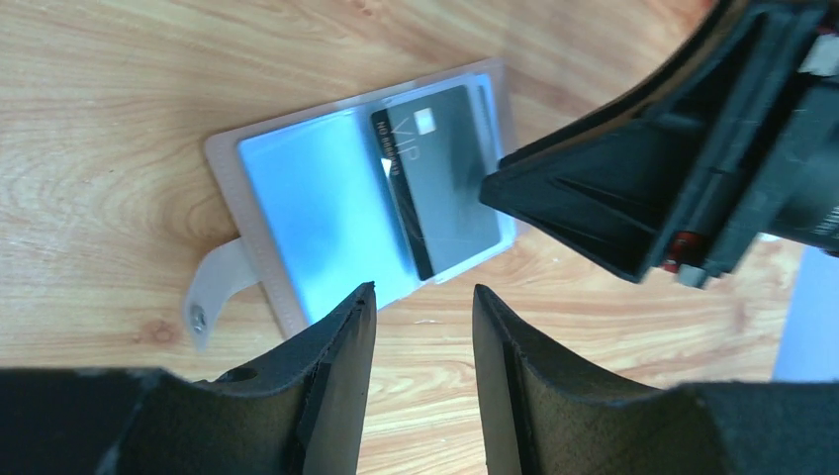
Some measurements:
* **jaw tip to the dark grey credit card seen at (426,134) distance:** 8.4 centimeters
